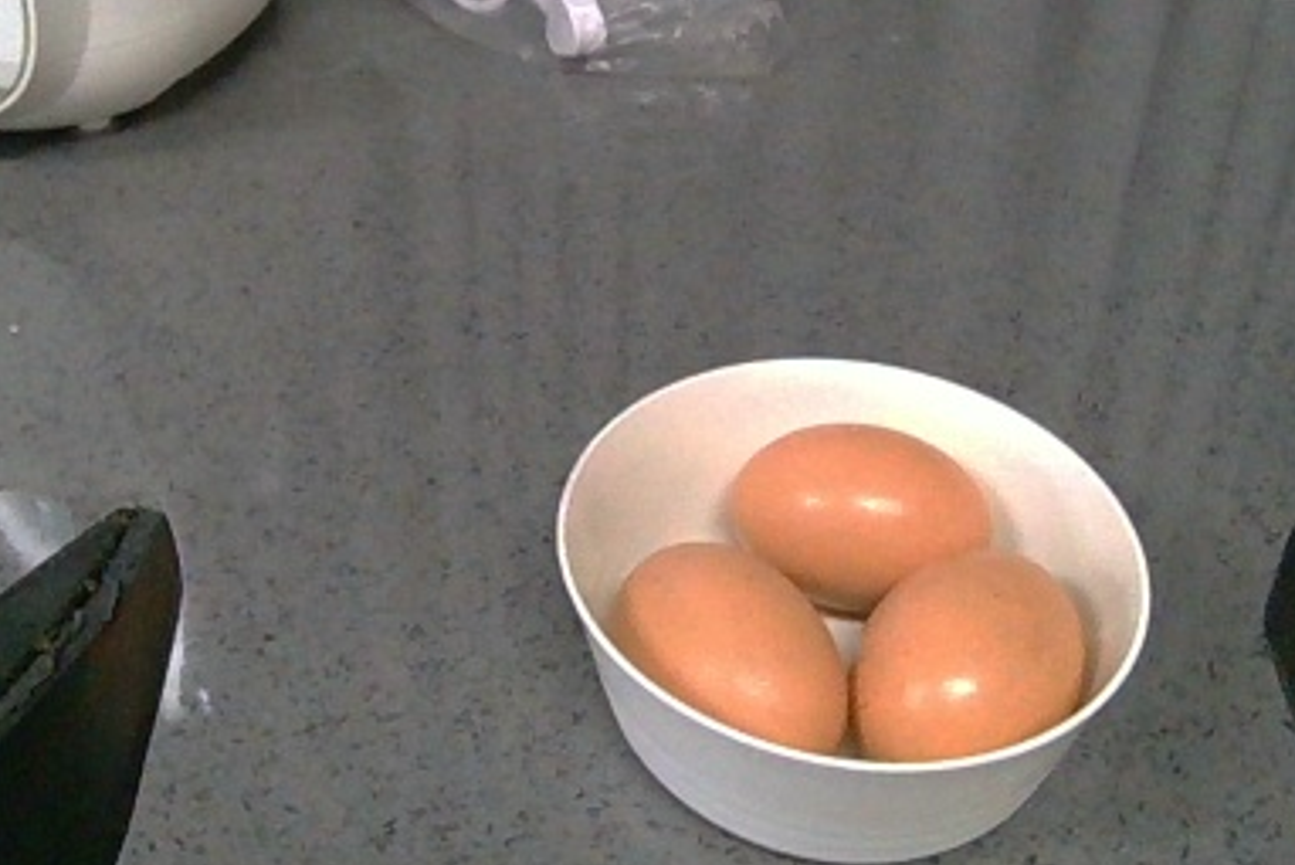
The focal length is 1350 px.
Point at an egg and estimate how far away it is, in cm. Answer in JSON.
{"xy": [706, 615], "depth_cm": 25.8}
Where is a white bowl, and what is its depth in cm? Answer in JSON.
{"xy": [645, 486], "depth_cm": 30.0}
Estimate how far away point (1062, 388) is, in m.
0.392
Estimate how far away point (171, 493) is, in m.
0.348
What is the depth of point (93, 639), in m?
0.085
